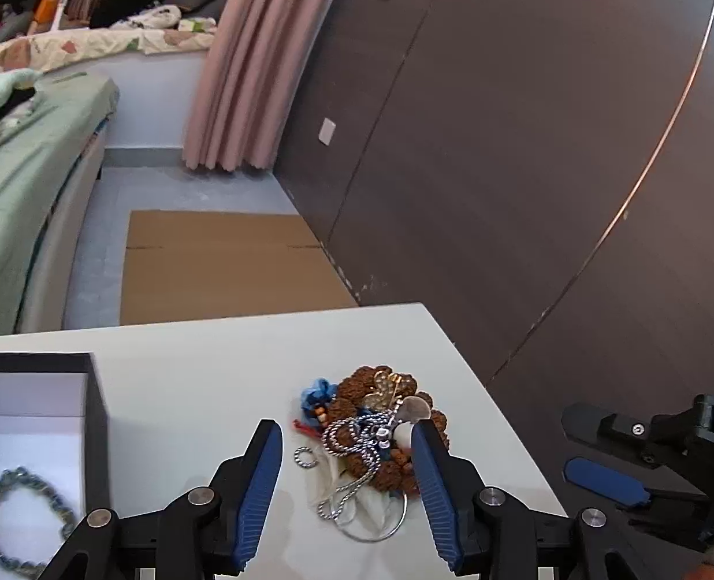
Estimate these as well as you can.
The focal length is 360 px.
* **point (330, 52) camera depth:** 122 centimetres
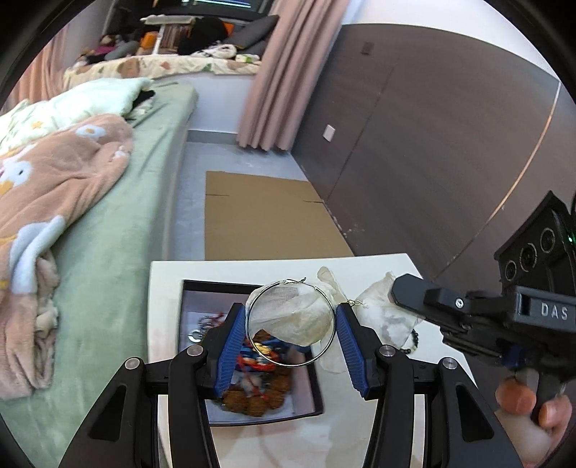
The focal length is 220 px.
* **point (419, 231) camera depth:** 71 centimetres
